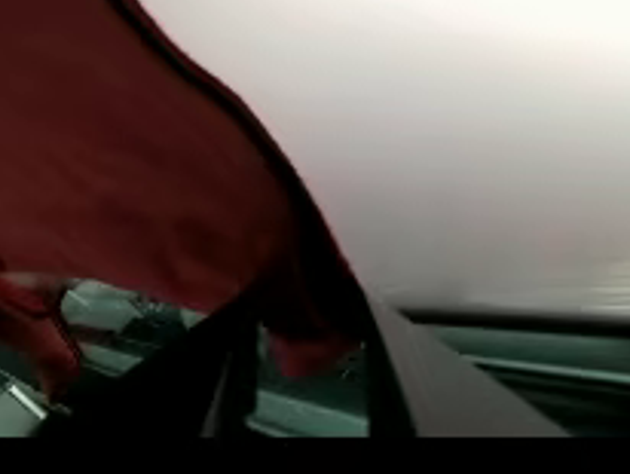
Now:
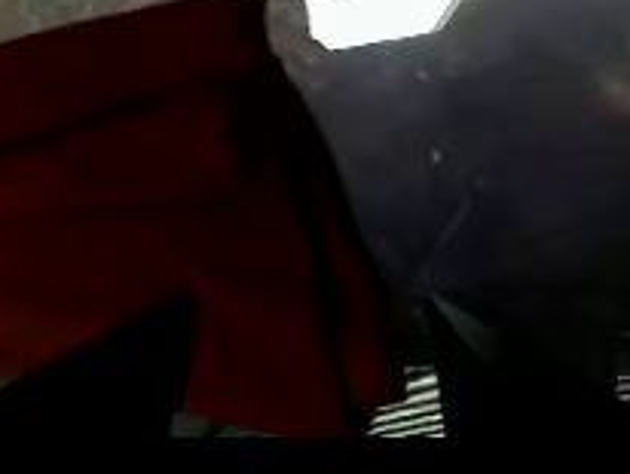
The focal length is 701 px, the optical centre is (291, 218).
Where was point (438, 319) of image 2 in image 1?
on the gripper
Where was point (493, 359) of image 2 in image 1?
on the gripper
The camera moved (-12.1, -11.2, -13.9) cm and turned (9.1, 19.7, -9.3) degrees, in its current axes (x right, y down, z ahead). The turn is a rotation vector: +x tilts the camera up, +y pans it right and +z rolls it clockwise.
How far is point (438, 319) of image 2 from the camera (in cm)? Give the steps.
In image 1: it moves with the camera, so can't triangulate
Depth ≈ 18.3 cm
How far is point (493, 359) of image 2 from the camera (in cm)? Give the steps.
In image 1: it moves with the camera, so can't triangulate
Depth ≈ 15.2 cm
